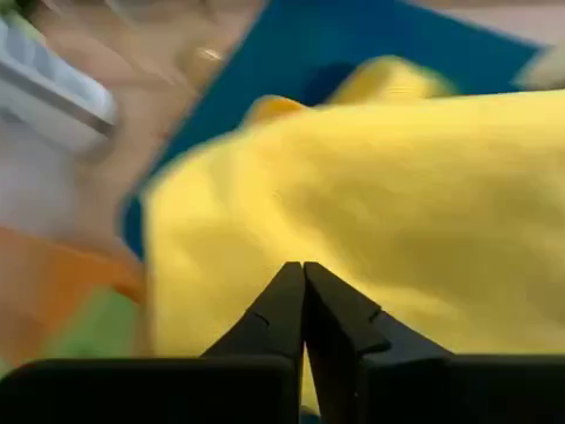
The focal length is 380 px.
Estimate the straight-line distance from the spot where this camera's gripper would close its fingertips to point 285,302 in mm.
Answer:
31

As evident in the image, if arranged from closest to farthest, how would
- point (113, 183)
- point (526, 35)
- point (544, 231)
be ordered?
point (544, 231) → point (526, 35) → point (113, 183)

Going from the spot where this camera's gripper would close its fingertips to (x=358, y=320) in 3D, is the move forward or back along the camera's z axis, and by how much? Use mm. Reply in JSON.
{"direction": "back", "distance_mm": 38}

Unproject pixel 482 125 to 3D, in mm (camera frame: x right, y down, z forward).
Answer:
(76, -33, 148)

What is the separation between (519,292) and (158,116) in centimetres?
29.9

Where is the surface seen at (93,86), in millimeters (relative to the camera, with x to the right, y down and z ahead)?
(-167, -110, 330)

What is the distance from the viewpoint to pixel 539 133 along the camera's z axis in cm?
14.3

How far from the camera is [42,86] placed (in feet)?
0.925

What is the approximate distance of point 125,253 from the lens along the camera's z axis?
0.306 metres

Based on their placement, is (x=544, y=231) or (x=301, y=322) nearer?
(x=301, y=322)

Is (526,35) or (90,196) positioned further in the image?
(90,196)

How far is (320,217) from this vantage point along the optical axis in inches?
6.12

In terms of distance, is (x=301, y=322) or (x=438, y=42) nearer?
(x=301, y=322)

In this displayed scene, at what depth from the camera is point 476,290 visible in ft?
0.489

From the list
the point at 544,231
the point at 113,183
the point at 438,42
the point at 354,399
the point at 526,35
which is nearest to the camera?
the point at 354,399

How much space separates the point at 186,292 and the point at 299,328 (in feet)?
0.281

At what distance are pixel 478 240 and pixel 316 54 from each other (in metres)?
0.175

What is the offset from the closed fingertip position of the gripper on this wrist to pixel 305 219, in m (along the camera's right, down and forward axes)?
(0.002, -0.016, 0.046)

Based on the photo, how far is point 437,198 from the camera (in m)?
0.148

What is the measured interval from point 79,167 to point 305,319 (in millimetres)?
345

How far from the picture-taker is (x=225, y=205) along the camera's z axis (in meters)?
0.151

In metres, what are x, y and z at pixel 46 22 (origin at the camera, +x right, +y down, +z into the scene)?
(-0.290, -0.232, 0.457)

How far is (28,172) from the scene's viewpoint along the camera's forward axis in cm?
38.4

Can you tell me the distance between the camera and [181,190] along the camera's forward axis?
15.8cm

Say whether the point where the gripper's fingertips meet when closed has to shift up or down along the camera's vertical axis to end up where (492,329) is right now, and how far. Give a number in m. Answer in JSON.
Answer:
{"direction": "down", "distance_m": 0.025}

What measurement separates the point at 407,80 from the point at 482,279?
9.6cm
